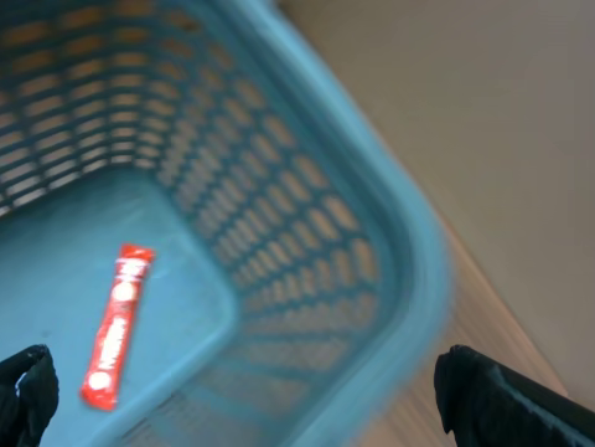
What left-right shift would put the TCP in line with the basket located at (81, 126) (centimeters)?
=> left 14.9cm
What left-right shift would put the TCP in line with the red packet located at (99, 385) (centimeters)?
=> left 13.9cm
Wrist camera view: which way, up or down, to aim the gripper at the red packet located at (99, 385)?
=> down
